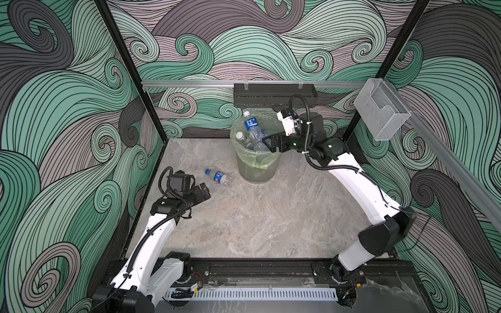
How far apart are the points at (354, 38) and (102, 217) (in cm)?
128.6
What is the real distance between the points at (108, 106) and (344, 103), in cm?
116.4
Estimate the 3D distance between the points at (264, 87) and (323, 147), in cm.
56.1
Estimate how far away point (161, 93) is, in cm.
102.8
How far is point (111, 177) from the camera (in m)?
0.80
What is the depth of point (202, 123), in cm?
120.8
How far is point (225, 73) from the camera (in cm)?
95.4
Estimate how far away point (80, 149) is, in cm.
64.5
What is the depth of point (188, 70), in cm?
93.8
